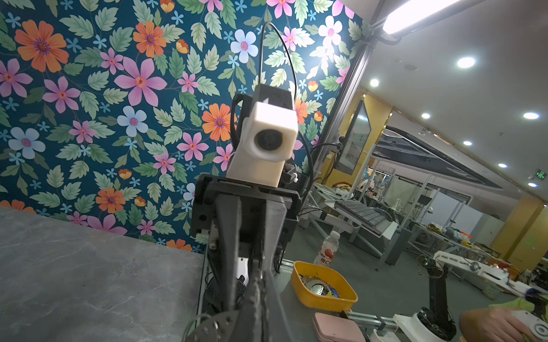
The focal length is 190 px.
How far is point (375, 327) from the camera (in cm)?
69.4
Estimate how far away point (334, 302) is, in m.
0.655
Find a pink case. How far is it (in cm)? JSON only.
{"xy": [335, 329], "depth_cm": 57.9}
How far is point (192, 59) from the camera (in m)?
0.597
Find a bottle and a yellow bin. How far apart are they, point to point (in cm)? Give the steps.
Bottle: at (330, 246), depth ~ 86.5 cm
Yellow bin: at (326, 303), depth ~ 65.0 cm
Difference in the image plane ~ 13.5 cm
Depth difference = 86.5 - 65.0 = 21.5 cm
Total distance = sqrt(difference in the image plane**2 + depth difference**2) = sqrt(13.5**2 + 21.5**2) = 25.4 cm
